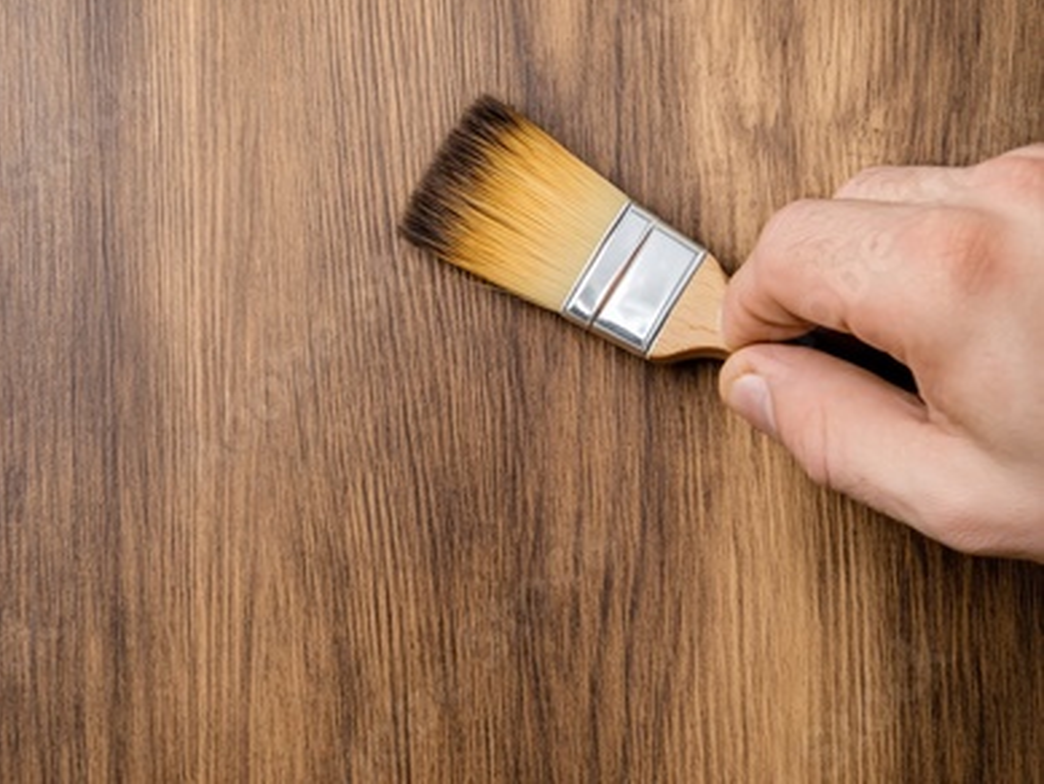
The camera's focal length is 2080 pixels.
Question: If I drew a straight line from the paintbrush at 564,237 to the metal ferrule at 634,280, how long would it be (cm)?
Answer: About 2.3 cm.

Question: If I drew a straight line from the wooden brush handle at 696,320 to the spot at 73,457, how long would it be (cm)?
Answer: About 18.6 cm.

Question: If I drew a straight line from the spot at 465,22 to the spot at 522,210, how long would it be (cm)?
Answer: About 6.2 cm.

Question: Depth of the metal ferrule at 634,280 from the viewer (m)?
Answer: About 0.583 m.

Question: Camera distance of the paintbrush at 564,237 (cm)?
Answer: About 58.6 cm.

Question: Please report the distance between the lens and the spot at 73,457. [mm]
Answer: About 613 mm.

